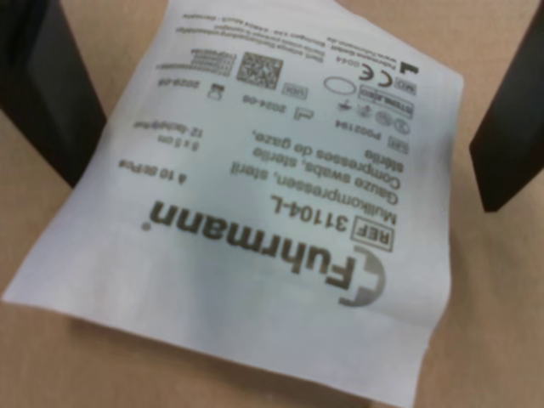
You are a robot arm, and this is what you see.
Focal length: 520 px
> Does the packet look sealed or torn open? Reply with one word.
Sealed
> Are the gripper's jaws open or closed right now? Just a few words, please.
Open, jaws apart
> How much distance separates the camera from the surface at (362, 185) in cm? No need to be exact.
Looks like 10cm.
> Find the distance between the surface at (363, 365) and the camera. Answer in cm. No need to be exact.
Roughly 9cm.
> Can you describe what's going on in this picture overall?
A white packet with grey printing lies on a plain brown surface, with its text appearing upside down. Two dark gripper fingers reach in from the left and right edges of the view. The image is slightly blurry.
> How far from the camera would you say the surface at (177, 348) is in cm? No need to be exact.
Estimated at 11cm.
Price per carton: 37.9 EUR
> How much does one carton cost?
One carton costs 37.9 EUR.
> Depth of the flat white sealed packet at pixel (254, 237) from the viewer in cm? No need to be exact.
It's about 9cm away.
